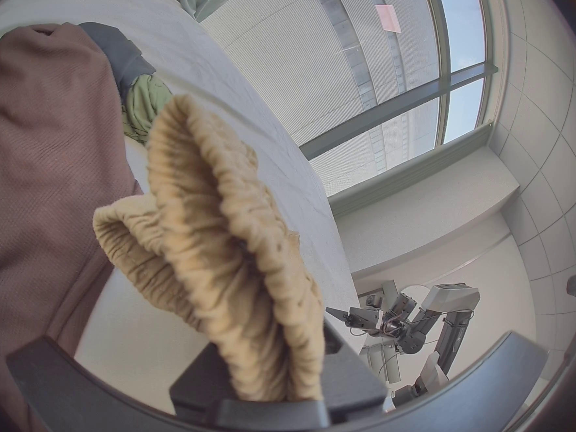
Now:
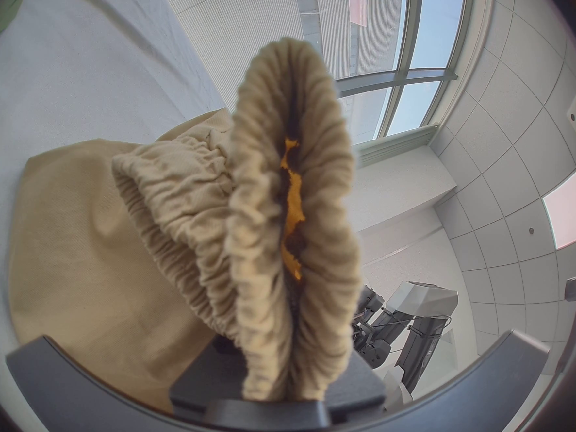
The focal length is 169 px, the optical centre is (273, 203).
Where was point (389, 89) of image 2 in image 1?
[437, 99]
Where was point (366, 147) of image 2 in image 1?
[426, 158]
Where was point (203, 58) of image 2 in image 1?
[270, 104]
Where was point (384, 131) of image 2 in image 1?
[440, 139]
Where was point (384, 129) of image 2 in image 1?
[440, 137]
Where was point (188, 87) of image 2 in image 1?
[275, 143]
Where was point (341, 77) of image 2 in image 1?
[390, 97]
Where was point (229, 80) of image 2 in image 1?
[293, 119]
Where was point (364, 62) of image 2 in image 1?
[408, 79]
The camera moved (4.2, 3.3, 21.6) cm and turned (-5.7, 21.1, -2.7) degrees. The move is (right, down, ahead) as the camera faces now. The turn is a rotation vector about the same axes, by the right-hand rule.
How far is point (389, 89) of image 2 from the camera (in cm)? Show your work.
Same point in image 1: (437, 99)
Lens distortion: too large to triangulate
Estimated depth ~ 130.1 cm
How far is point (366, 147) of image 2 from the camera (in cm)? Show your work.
Same point in image 1: (426, 158)
Lens distortion: too large to triangulate
Estimated depth ~ 175.2 cm
